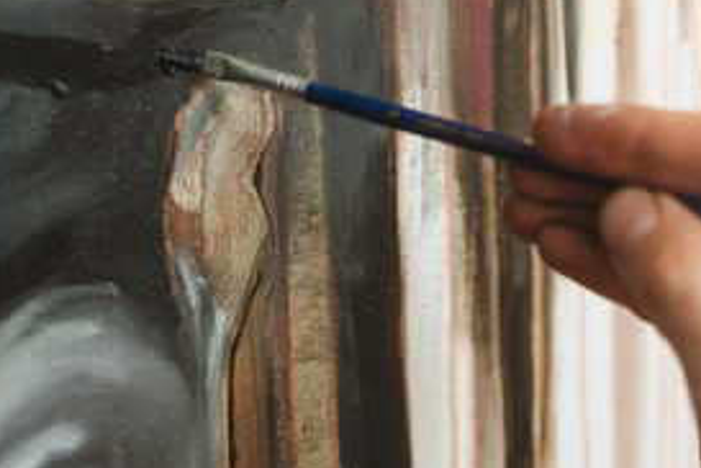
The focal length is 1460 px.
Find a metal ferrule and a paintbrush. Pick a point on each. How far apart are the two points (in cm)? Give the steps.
Metal ferrule: pixel (252, 73), depth ≈ 33.0 cm
Paintbrush: pixel (484, 142), depth ≈ 33.7 cm
Difference across the image ≈ 5.5 cm
Depth difference = 33.7 - 33.0 = 0.7 cm
Total distance = √(difference across the image² + depth difference²) = √(5.5² + 0.7²) = 5.5 cm
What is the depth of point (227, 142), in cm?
33.9
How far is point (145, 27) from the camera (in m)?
0.320
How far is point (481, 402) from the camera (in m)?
0.393
